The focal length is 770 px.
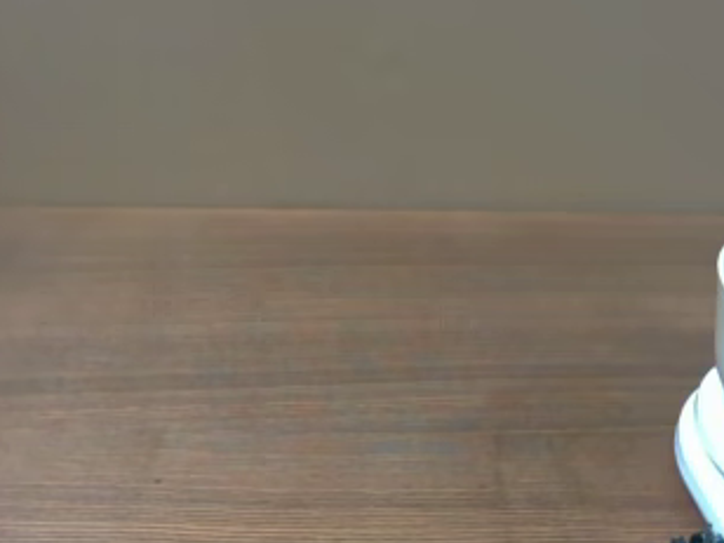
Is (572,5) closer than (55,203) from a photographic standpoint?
Yes

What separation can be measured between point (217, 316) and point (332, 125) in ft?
0.664

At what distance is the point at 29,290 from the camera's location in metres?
0.490

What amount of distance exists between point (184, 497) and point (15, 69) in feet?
1.279

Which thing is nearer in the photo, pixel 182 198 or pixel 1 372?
pixel 1 372

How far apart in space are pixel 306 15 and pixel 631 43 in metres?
0.241

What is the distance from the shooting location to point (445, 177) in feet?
2.042

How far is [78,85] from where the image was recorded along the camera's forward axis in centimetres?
57.7

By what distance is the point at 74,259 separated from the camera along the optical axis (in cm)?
52.9

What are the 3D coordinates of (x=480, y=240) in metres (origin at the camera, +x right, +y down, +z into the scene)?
(0.088, -0.022, 0.574)

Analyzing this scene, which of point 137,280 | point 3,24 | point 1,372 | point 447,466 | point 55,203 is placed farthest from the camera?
point 55,203

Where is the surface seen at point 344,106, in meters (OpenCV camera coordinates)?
(-0.014, -0.126, 0.593)

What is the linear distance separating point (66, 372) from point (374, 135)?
0.304m

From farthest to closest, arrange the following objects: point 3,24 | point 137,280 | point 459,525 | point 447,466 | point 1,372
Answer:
point 3,24 → point 137,280 → point 1,372 → point 447,466 → point 459,525

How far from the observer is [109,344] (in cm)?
43.6

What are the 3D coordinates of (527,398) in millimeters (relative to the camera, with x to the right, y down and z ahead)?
(87, 67, 403)

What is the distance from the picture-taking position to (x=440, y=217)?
0.611m

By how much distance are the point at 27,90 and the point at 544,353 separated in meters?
0.425

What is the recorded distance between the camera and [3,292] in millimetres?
486

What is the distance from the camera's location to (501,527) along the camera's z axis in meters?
0.323

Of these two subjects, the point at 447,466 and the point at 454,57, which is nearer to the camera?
the point at 447,466

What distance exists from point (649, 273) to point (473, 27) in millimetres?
218

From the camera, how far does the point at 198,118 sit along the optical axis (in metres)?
0.592
